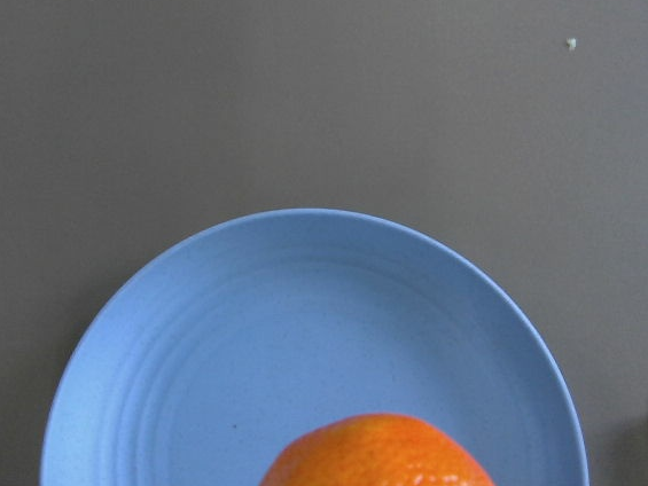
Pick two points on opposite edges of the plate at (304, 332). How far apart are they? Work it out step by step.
True size ≈ 20.1 cm
Opposite edges: (72, 357), (552, 357)
Size in the image = 552 − 72 = 480 px
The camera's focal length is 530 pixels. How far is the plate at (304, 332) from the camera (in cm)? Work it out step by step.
Depth = focal length × true size / size in the image = 530 × 20.1 / 480 = 22.2 cm
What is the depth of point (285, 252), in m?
0.24
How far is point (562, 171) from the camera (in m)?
0.26
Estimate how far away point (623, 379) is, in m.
0.24
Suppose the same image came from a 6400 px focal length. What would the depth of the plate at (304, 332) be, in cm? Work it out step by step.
Depth = focal length × true size / size in the image = 6400 × 20.1 / 480 = 268.0 cm
